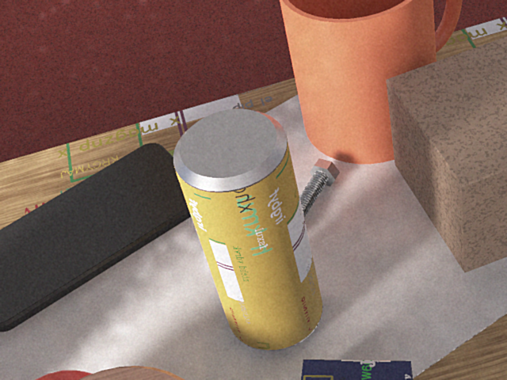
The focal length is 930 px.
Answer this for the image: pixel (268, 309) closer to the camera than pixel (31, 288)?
yes
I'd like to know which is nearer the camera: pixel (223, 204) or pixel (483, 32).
pixel (223, 204)
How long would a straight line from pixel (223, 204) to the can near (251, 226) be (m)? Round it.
0.02
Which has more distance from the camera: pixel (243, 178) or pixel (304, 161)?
pixel (304, 161)
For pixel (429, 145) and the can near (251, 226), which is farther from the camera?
pixel (429, 145)
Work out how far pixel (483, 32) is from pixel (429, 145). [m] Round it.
0.19
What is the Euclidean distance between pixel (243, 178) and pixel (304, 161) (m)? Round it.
0.19
